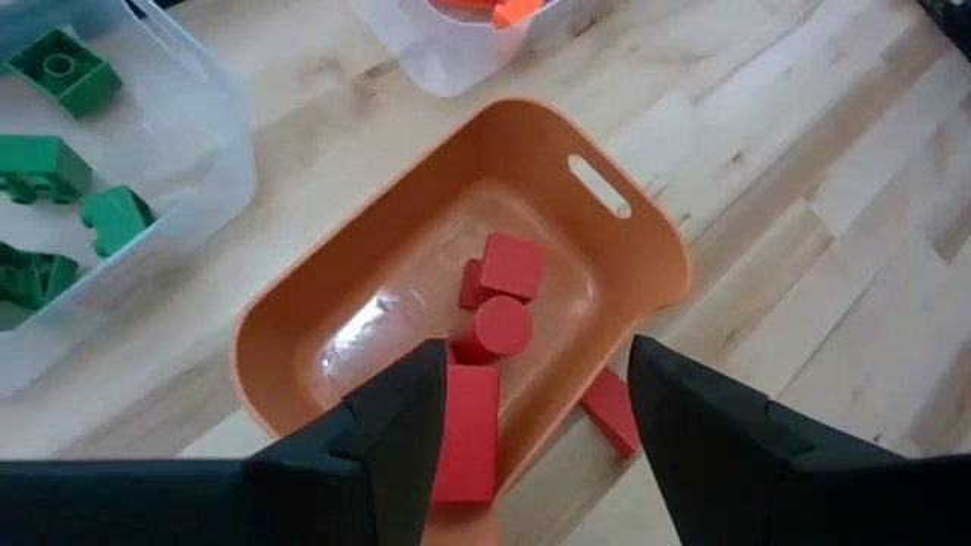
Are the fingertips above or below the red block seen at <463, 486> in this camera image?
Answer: Above
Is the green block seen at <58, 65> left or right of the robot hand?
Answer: Left
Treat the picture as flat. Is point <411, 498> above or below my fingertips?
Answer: Below
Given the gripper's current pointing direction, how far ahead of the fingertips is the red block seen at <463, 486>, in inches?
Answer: 3.2in
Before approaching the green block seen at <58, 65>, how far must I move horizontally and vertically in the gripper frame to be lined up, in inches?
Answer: Left: 9.6in; up: 2.9in
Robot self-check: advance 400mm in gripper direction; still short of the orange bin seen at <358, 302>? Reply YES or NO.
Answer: NO
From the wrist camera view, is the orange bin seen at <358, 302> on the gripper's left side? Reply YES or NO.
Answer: YES
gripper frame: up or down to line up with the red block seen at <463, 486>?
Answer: Down
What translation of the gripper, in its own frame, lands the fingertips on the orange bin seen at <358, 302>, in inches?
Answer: Left: 3.4in; down: 2.2in; forward: 6.6in
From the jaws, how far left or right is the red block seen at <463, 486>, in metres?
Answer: Left: 0.022m
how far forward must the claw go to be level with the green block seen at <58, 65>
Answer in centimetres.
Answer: 18.9cm
